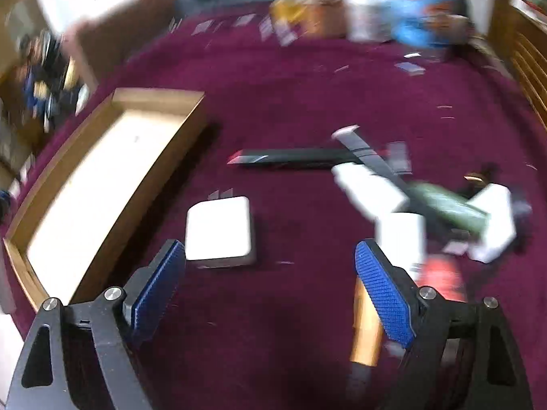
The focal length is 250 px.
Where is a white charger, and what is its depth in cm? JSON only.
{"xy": [219, 225], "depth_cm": 17.2}
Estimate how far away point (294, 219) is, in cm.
20.1
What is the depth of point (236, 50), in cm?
41.8
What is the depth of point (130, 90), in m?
0.405
